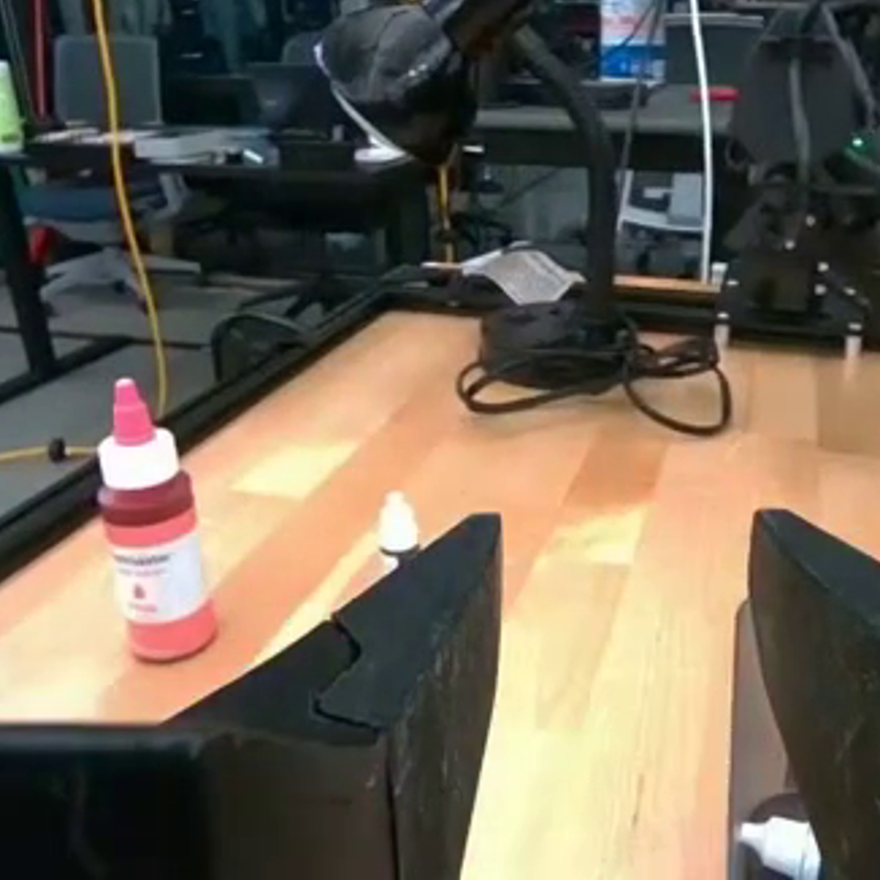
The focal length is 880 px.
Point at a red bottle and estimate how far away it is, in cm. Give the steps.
Location: (147, 510)
Opposite edges: (124, 379), (174, 659)
Size in the image = sqrt((174 - 124)**2 + (659 - 379)**2) = 284 px
Physical size ~ 11.9 cm
Distance = focal length * physical size / size in the image = 880 * 11.9 / 284 = 36.9 cm
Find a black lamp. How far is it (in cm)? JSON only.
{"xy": [399, 50], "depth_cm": 61.0}
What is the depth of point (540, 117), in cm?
111.2
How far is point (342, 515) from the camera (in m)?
0.479
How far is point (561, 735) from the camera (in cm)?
33.2
